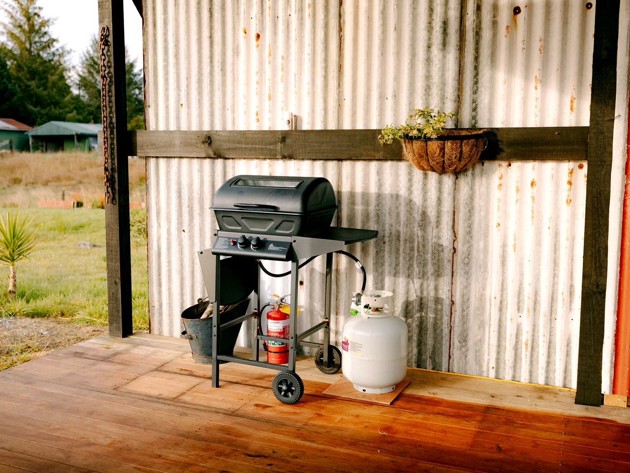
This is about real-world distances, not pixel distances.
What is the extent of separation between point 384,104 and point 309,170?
2.26 feet

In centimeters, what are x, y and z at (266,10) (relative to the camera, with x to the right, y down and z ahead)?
(-35, -159, 416)

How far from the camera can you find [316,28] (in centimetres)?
403

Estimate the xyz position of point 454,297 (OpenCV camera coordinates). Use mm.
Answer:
(901, 396, 3852)

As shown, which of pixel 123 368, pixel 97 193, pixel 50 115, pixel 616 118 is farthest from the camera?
pixel 50 115

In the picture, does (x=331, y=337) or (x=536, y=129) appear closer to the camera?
(x=536, y=129)

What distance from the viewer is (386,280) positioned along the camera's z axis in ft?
13.2

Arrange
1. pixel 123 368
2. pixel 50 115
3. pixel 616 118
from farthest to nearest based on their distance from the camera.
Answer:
1. pixel 50 115
2. pixel 123 368
3. pixel 616 118

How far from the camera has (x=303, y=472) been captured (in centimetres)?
266

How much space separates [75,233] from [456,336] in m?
9.82

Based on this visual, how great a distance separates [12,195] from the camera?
1546cm

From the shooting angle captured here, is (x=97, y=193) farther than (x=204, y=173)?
Yes

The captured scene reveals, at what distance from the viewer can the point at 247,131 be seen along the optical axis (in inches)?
166

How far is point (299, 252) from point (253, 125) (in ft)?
4.33

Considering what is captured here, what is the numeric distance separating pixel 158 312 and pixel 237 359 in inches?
57.3

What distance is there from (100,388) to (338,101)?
2.41 meters

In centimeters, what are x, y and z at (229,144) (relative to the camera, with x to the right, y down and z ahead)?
(-63, -67, 430)

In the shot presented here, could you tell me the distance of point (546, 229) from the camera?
3585 mm

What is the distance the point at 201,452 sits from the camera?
284cm

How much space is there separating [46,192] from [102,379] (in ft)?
44.6

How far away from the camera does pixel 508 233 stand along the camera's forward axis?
369 cm

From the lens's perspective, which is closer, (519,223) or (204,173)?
(519,223)

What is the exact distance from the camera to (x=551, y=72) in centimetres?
349
